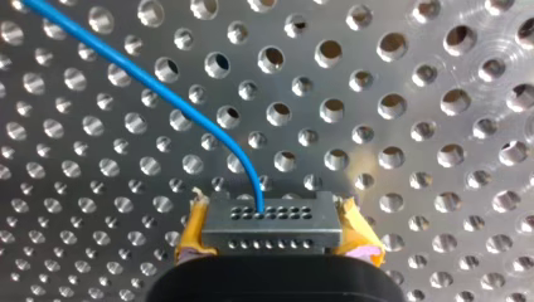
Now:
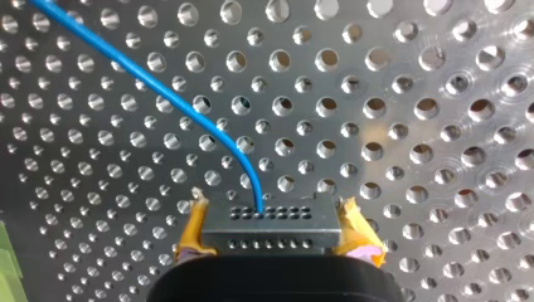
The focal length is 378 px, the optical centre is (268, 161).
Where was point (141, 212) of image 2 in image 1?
[97, 180]
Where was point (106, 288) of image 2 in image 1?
[71, 284]
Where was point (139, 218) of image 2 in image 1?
[95, 189]
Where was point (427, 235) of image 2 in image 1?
[470, 159]
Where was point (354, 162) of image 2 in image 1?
[367, 69]
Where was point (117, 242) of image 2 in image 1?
[74, 224]
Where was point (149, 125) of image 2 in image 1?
[86, 57]
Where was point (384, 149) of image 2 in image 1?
[408, 41]
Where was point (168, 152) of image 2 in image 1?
[117, 93]
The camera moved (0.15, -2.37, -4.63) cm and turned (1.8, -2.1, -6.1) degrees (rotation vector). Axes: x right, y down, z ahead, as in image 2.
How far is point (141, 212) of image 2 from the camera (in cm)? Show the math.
Match in image 1: (97, 180)
Lens distortion: small
With the camera's turn undone = (97, 180) rotated by (-1.8, 2.1, 6.1) degrees = (112, 174)
Shift in y = 174 − 212 = -38 px
Pixels from centre = 174 − 161 = 13 px
Depth = (focal length × move down − pixels from centre × move ahead) ÷ shift = (378 × (-2.37) − 13 × (-4.63)) ÷ (-38) = (-895.86 − (-60.19)) ÷ (-38) = -835.67 ÷ (-38) = 22.0 cm
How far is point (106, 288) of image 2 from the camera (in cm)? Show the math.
Match in image 1: (71, 284)
Lens distortion: small
With the camera's turn undone = (71, 284) rotated by (-1.8, 2.1, 6.1) degrees = (74, 274)
Shift in x = 74 − 106 = -32 px
Pixels from centre = 74 − 268 = -194 px
Depth = (focal length × move right − pixels from centre × move ahead) ÷ shift = (378 × 0.15 − (-194) × (-4.63)) ÷ (-32) = (56.7 − 898.22) ÷ (-32) = -841.52 ÷ (-32) = 26.3 cm
